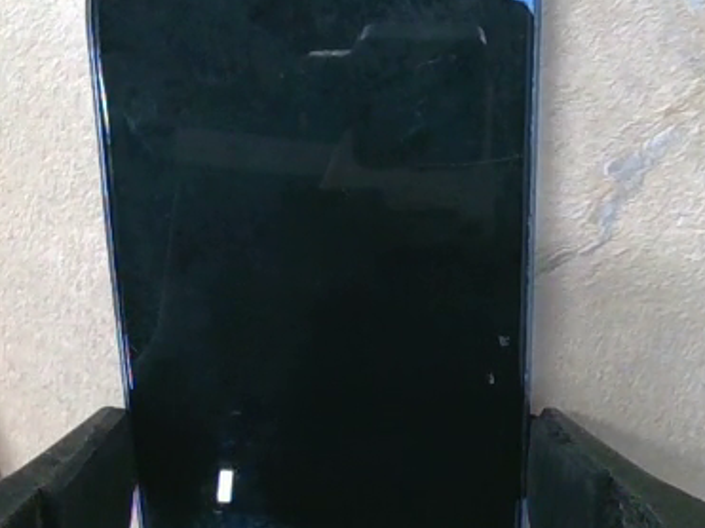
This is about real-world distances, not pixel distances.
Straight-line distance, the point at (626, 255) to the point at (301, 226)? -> It comes to 5.6cm.
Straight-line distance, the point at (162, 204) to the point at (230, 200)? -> It comes to 1.2cm.
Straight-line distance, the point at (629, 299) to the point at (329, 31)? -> It comes to 6.8cm.
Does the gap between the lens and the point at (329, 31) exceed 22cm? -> nope
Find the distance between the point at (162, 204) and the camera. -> Maybe 13.8cm.
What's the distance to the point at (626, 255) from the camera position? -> I'd estimate 14.2cm.
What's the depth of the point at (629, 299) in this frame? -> The depth is 14.4cm.
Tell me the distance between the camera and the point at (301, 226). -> Somewhere near 13.7cm.
